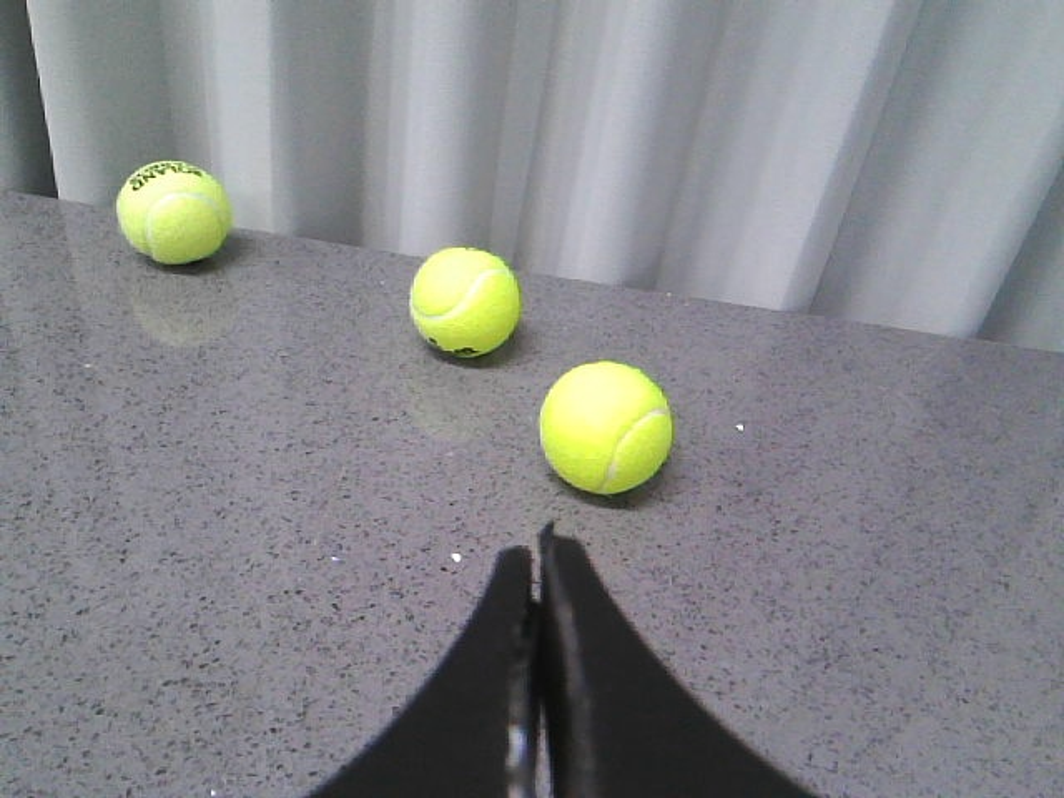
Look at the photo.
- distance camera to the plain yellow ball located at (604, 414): 15 inches
